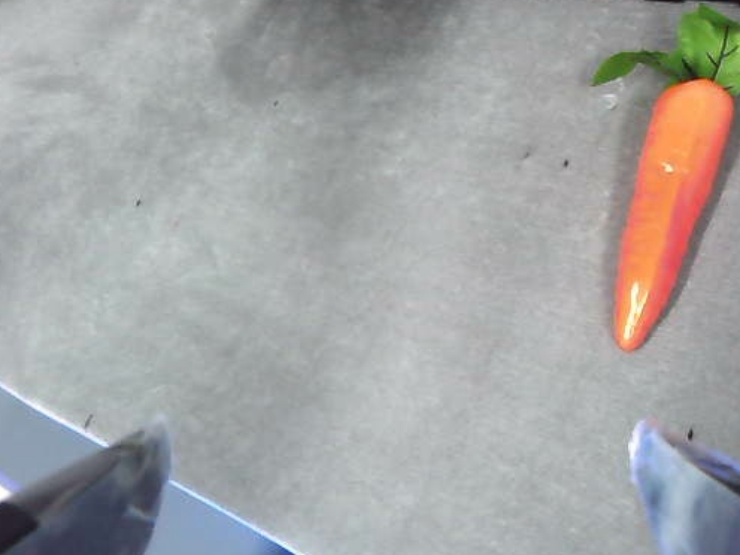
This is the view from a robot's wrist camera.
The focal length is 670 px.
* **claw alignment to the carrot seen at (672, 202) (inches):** right 5.1; up 0.1
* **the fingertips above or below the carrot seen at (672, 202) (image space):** below
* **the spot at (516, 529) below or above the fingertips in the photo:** below
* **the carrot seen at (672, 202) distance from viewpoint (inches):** 12.9
